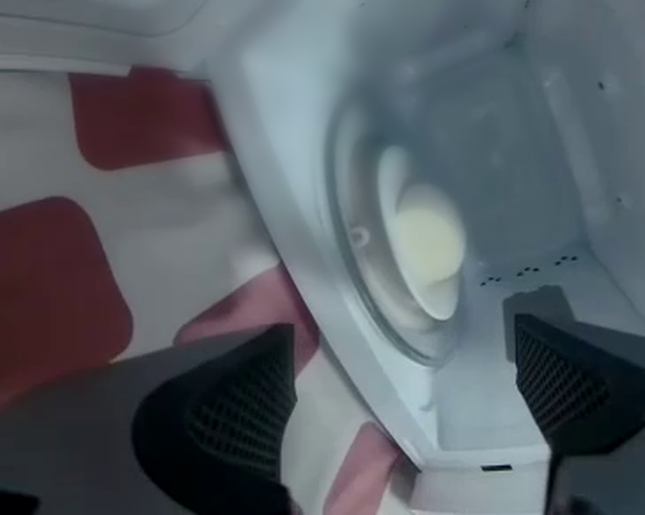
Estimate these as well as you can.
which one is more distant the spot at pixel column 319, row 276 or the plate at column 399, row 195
The plate at column 399, row 195, I'd say.

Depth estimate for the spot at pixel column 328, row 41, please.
About 0.138 m.

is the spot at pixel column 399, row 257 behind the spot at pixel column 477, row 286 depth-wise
no

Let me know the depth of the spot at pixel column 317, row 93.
Roughly 0.157 m.

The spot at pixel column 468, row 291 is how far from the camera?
That's 0.308 m.

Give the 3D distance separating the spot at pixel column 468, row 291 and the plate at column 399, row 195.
Somewhere around 0.196 m.

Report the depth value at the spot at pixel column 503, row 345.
About 0.211 m.

